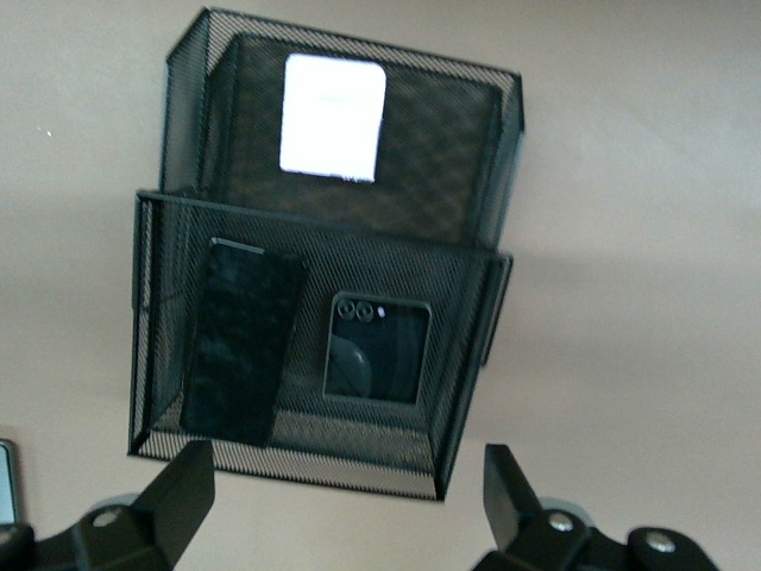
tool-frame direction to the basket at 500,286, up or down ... up
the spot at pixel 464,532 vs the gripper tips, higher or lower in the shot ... lower
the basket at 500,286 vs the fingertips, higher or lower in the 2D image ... higher
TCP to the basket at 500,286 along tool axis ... 6.8 in
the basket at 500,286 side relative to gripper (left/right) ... right
